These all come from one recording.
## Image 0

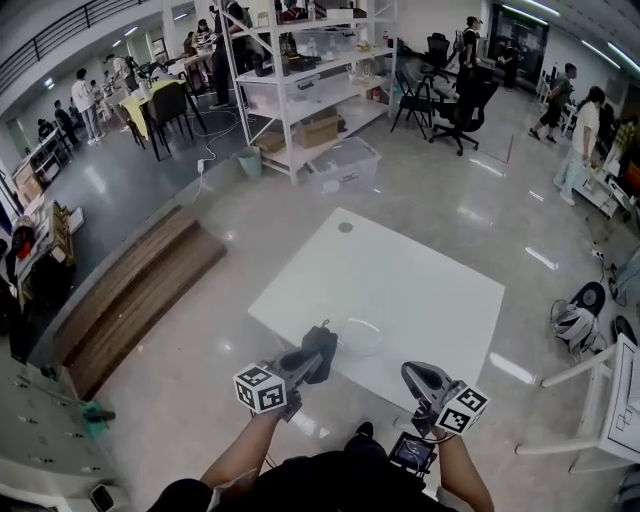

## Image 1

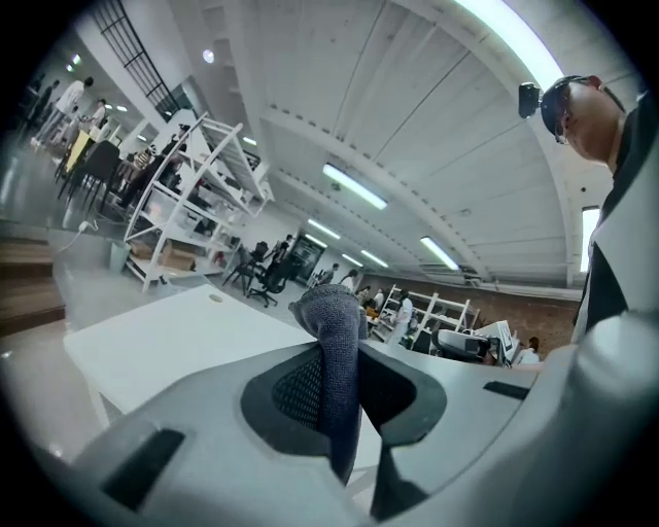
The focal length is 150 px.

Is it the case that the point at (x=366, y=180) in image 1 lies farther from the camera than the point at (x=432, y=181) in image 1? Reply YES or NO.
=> YES.
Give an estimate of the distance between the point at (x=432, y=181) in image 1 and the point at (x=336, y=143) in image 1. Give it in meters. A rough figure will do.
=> 1.6m.
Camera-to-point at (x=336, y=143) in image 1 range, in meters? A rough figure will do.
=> 2.0m.
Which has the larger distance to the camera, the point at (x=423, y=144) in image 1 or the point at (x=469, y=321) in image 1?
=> The point at (x=469, y=321) in image 1.
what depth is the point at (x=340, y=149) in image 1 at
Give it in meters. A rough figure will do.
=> 2.1m.
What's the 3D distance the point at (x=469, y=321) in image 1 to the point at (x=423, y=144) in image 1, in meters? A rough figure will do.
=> 4.0m.
